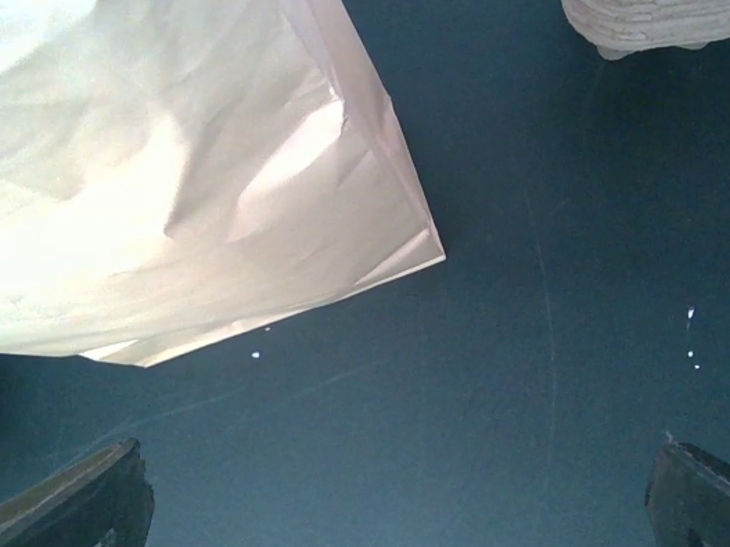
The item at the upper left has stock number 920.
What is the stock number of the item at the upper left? Its stock number is 920.
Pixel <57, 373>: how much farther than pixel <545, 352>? About 9.1 centimetres further away.
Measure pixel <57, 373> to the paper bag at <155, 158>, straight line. About 32.4 centimetres apart.
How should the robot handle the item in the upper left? Pinch it gently by an edge or fold, since it looks like thin, creased paper that could tear or crumple.
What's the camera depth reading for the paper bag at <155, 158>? The paper bag at <155, 158> sits about 11.9 centimetres away.
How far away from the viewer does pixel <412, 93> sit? Looks like 35.2 centimetres.
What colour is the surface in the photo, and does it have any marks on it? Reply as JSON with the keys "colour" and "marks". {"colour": "dark blue-green", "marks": "faint scratches and a few small white specks"}
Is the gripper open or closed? The gripper is open, with its two fingers wide apart.
